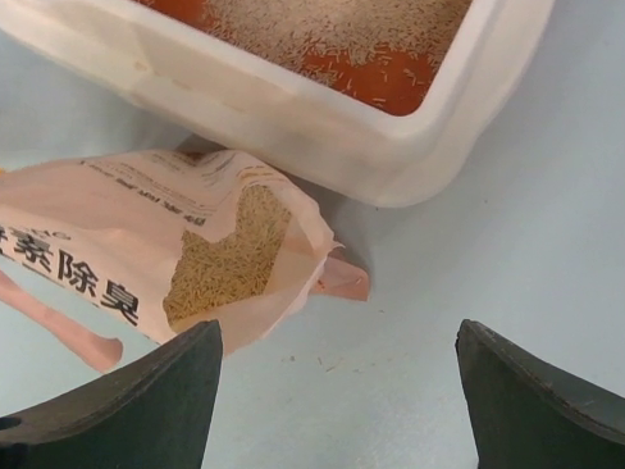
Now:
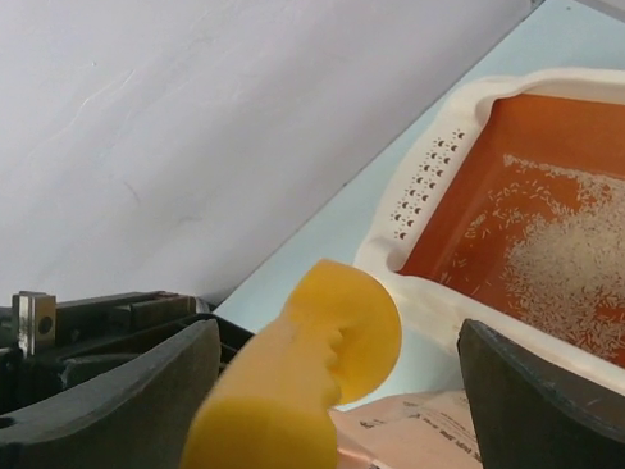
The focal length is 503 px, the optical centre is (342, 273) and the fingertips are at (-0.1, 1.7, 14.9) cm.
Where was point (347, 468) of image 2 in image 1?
out of view
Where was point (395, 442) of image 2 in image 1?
[38, 187]
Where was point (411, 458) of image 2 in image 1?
[60, 201]
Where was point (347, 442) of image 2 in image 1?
out of view
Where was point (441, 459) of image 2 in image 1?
[109, 202]
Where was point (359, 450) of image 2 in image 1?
out of view
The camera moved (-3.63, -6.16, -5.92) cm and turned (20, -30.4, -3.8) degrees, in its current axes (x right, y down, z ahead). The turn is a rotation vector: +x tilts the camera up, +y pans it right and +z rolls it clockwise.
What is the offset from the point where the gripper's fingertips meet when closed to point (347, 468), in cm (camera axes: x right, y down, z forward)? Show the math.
In image 1: out of view, so can't triangulate
Depth ≈ 26.3 cm
Right of the camera = (x - centre x) · depth / focal length = (347 - 342) · 26.3 / 503 = 0.3 cm
Down from the camera = (y - centre y) · depth / focal length = (468 - 273) · 26.3 / 503 = 10.2 cm
Offset = (right, down, depth) - fingertips = (0.3, 10.2, 26.3) - (-0.1, 1.7, 14.9) = (0.4, 8.5, 11.4) cm
Would closing now pinch that exact spot? no
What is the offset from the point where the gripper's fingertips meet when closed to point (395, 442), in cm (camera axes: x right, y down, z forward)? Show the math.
In image 1: (38, 187)
Lens distortion: small
With the camera's turn undone = (38, 187) rotated by (-20, 30.4, 3.8) degrees = (337, 359)
Parallax in y = 359 - 442 = -83 px
Pixels from centre = 359 - 273 = 86 px
Depth = (focal length · move down - pixels from centre · move ahead) / parallax = (503 · (-6.16) - 86 · (-5.92)) / (-83) = (-3098.48 - (-509.12)) / (-83) = -2589.36 / (-83) = 31.2 cm
Right of the camera = (x - centre x) · depth / focal length = (395 - 342) · 31.2 / 503 = 3.3 cm
Down from the camera = (y - centre y) · depth / focal length = (442 - 273) · 31.2 / 503 = 10.5 cm
Offset = (right, down, depth) - fingertips = (3.3, 10.5, 31.2) - (-0.1, 1.7, 14.9) = (3.4, 8.8, 16.3) cm
Would closing now pinch that exact spot? no
